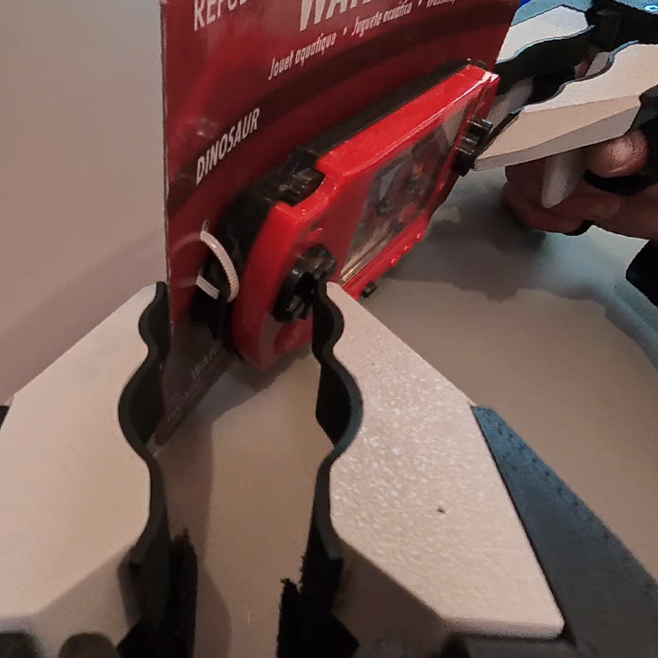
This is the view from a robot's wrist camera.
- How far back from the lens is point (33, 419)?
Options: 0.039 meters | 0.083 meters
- 0.083 meters
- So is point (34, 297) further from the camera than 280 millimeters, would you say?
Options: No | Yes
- No
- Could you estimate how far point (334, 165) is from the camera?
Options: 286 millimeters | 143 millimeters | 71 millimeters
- 143 millimeters
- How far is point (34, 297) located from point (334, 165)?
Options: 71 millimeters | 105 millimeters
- 105 millimeters
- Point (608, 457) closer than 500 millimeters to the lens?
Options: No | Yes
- Yes
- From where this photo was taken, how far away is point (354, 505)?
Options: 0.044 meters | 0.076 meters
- 0.076 meters
